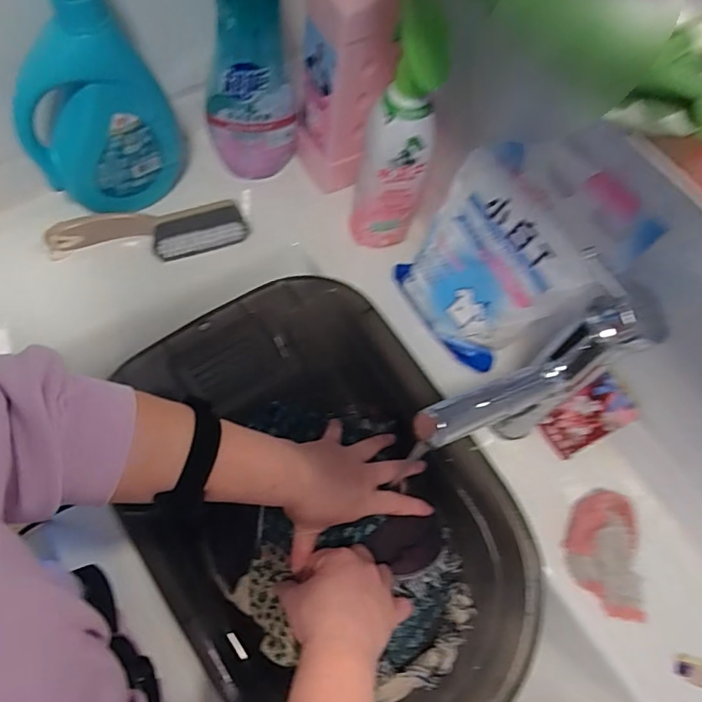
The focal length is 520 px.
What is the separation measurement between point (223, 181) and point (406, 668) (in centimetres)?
57.2

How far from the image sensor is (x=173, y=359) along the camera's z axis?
21.20 inches

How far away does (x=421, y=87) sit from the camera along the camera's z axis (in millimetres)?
493

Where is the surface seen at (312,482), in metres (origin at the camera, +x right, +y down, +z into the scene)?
(-0.031, 0.106, 0.406)

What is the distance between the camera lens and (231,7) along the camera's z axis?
0.510 meters

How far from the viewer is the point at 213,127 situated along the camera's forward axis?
0.605 m

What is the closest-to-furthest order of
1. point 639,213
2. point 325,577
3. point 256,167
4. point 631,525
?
point 325,577
point 639,213
point 631,525
point 256,167

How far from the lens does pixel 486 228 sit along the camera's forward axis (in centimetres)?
51.4

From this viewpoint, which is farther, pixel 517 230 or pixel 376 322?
pixel 376 322

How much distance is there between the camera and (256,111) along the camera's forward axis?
23.17 inches

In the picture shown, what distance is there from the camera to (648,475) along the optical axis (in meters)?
0.515

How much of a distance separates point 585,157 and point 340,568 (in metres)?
0.361

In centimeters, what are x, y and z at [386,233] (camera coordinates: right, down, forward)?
(3.7, -12.8, 62.0)

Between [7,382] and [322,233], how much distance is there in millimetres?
430

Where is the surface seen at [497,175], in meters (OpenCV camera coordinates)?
(0.124, -0.148, 0.493)

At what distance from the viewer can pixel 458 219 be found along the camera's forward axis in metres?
0.534

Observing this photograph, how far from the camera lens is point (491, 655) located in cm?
48.8

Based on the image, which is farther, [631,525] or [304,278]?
[304,278]

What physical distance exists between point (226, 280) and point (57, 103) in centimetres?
21.9

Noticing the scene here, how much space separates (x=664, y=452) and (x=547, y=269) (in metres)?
0.204

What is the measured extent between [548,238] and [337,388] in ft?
0.799

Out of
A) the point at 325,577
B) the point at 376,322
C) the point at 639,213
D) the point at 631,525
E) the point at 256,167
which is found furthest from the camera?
the point at 256,167
